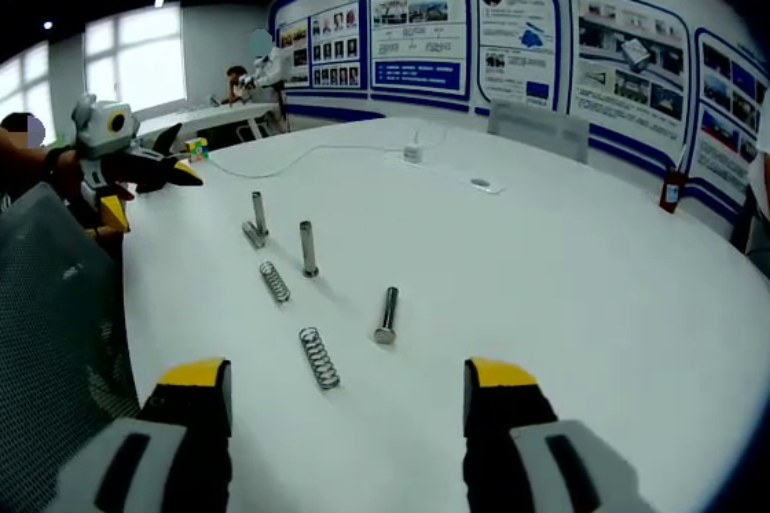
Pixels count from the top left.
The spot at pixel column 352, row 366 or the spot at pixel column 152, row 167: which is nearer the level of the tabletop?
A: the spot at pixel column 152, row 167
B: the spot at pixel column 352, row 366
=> B
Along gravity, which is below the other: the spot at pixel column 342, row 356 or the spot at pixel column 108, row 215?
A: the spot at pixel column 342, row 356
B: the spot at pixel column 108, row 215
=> A
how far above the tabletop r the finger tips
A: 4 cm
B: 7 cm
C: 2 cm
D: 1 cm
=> B
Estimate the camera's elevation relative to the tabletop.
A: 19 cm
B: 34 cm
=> A
